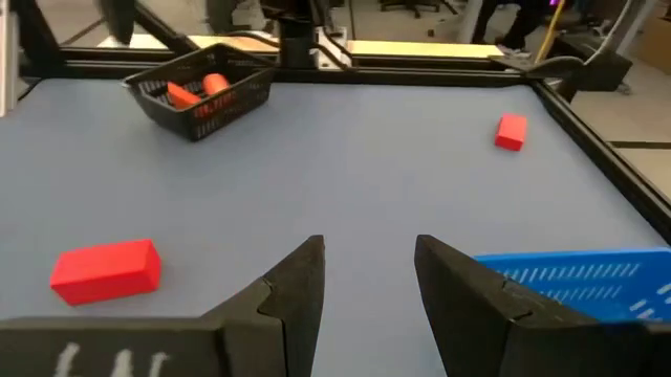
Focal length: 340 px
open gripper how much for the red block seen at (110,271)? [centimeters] Approximately 3.9 centimeters
